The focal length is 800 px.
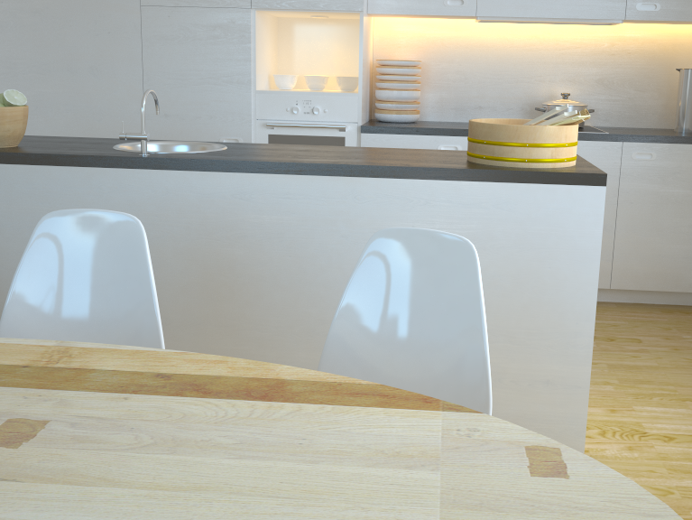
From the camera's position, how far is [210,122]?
14.5 feet

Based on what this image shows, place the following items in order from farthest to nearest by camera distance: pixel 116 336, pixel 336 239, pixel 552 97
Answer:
pixel 552 97 → pixel 336 239 → pixel 116 336

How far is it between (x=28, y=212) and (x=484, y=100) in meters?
2.90

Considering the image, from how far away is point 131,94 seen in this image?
14.5 feet

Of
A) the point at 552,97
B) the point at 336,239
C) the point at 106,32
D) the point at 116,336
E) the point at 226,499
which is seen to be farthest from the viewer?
the point at 552,97

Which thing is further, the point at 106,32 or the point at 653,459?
the point at 106,32

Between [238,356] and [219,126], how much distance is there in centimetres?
199

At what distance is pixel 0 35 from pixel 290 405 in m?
3.92

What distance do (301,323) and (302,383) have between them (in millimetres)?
1332

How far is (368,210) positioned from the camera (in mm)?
2582

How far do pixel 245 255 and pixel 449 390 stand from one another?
1115 millimetres

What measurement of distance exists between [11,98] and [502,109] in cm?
290

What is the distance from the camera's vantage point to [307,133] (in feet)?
14.4

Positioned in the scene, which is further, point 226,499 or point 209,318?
point 209,318

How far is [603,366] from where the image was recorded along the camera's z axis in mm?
3474

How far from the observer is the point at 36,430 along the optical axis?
1192 millimetres

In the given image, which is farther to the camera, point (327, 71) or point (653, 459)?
point (327, 71)

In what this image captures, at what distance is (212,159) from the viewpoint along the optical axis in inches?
103

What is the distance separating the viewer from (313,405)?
1278 millimetres

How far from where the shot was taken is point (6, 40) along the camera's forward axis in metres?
4.45

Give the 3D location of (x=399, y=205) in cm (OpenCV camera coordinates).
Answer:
(17, -18, 256)

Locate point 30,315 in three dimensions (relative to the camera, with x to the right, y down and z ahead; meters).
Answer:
(-0.76, 0.13, 1.97)

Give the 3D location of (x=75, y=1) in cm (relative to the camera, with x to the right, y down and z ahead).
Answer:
(-146, -139, 435)
